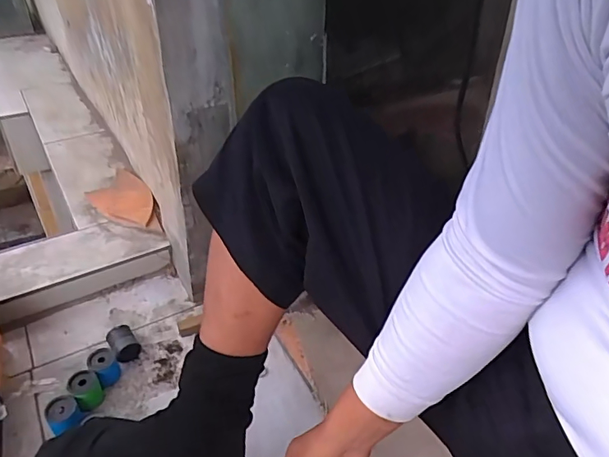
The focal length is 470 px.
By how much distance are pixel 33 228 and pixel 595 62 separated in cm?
231.1

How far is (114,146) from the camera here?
4.118 feet

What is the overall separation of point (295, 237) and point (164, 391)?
0.422m

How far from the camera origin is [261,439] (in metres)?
0.732

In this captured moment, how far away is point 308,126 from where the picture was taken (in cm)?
62.8

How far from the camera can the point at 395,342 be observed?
463 millimetres

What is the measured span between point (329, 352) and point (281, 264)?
1.252 feet

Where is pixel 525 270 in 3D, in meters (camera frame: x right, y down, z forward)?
(0.168, 0.032, 0.358)

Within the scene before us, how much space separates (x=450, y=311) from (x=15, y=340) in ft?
2.555

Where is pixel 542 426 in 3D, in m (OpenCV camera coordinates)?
(0.194, 0.162, 0.385)

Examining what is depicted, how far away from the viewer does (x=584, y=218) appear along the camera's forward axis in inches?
12.94

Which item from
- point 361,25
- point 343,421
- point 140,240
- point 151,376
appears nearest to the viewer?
point 343,421

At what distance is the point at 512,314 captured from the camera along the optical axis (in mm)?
400

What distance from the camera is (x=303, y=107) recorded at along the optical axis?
595 millimetres

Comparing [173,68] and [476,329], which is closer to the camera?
[476,329]

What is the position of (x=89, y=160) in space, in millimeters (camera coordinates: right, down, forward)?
(-543, -171, 1189)

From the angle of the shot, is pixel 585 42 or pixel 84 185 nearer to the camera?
pixel 585 42

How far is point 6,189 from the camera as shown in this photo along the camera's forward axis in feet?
6.694

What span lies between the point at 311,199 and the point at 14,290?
0.577m

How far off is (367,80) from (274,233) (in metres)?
0.418

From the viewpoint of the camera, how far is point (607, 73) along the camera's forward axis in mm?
219

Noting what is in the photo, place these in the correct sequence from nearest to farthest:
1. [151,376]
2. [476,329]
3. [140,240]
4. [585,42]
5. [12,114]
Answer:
1. [585,42]
2. [476,329]
3. [151,376]
4. [140,240]
5. [12,114]

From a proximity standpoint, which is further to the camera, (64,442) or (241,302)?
(64,442)
